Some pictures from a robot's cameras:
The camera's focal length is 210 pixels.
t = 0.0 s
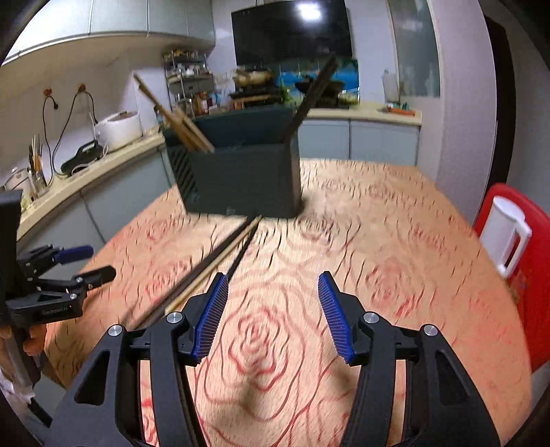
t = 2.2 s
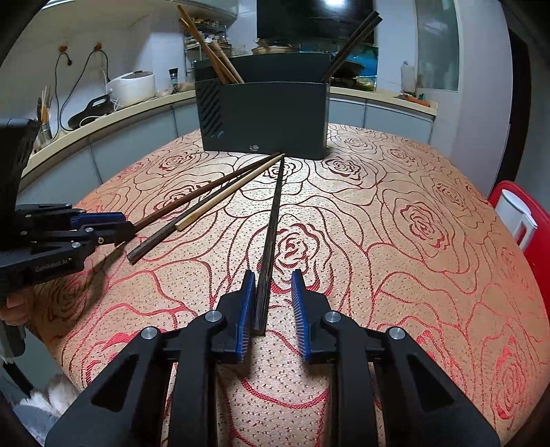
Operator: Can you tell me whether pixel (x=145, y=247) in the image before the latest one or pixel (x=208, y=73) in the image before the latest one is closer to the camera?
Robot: Pixel (x=145, y=247) in the image before the latest one.
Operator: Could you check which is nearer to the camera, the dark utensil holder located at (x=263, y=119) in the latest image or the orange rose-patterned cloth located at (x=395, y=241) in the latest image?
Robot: The orange rose-patterned cloth.
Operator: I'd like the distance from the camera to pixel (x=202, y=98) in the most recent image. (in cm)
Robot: 28.5 centimeters.
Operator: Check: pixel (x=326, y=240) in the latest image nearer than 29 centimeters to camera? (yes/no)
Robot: Yes.
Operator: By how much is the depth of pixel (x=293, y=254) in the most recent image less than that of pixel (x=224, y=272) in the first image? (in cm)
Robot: 9.2 centimeters.
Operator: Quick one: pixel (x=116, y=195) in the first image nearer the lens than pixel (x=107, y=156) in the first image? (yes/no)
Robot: Yes.
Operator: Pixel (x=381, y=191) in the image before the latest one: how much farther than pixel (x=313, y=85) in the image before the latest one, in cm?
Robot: 18.5 centimeters.
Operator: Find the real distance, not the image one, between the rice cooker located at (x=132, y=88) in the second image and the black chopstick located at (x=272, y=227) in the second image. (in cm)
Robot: 117.8 centimeters.
